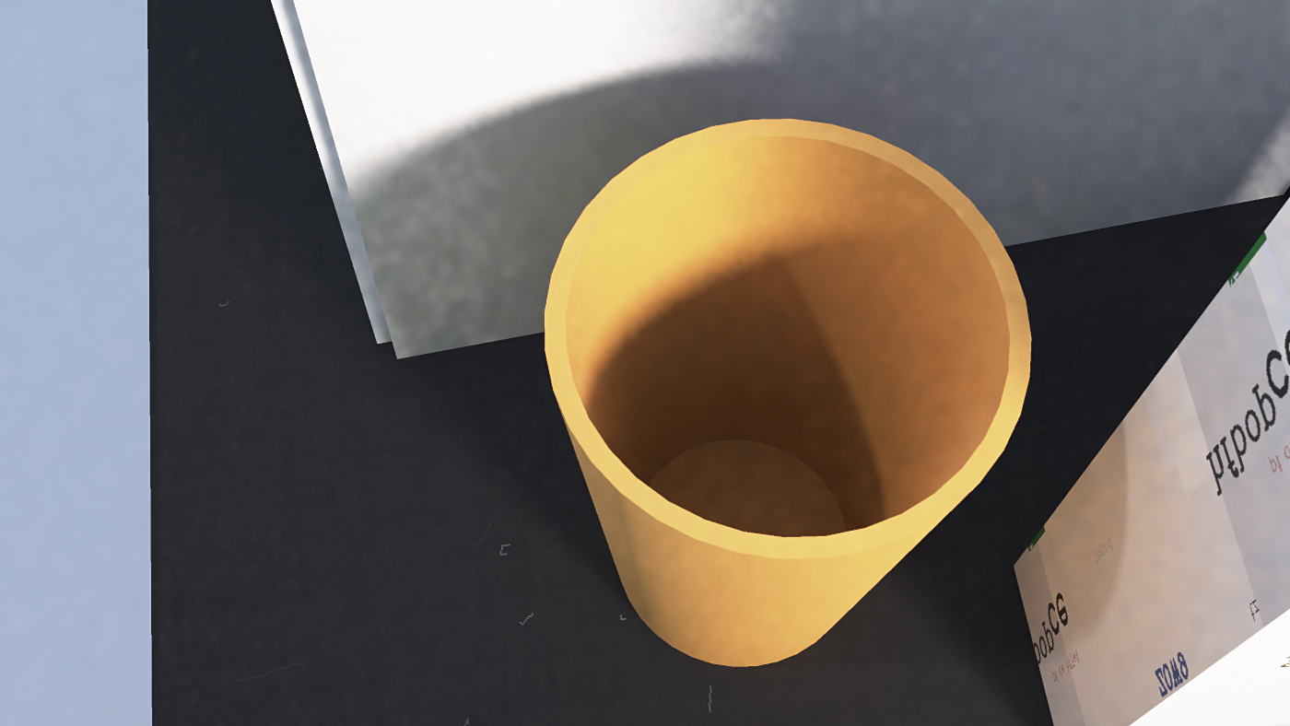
Estimate the distance between the camera and the cup seen at <779, 374>. Answer in m. Answer: Around 0.301 m
Which of these is closer to the viewer: the surface at <200, 418> or the surface at <846, 169>? Answer: The surface at <846, 169>
Estimate the camera's range to the surface at <933, 164>. Answer in m. Answer: Around 0.309 m
the depth at the surface at <830, 418>? Answer in m. Answer: Around 0.304 m
